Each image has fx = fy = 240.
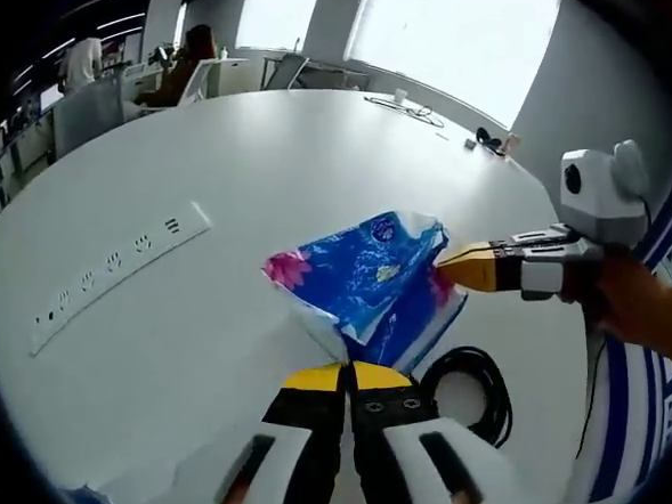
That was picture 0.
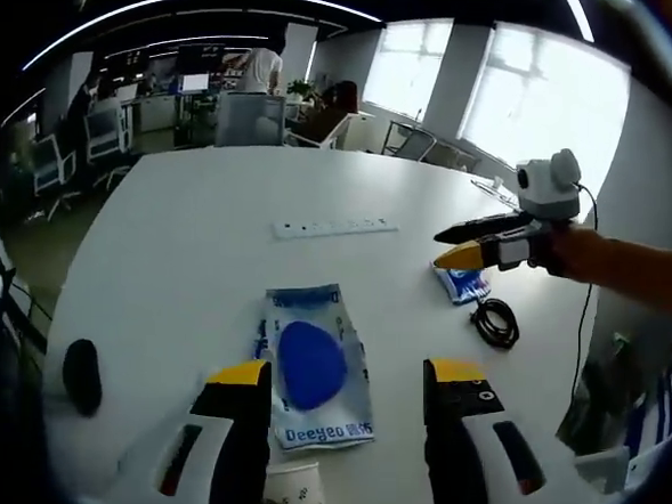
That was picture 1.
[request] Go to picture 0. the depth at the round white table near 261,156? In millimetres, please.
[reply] 363 millimeters
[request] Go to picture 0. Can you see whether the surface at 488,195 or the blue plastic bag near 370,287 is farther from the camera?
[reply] The surface at 488,195
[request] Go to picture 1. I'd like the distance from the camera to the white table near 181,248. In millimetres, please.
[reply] 359 millimeters
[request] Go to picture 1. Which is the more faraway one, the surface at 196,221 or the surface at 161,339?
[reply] The surface at 196,221
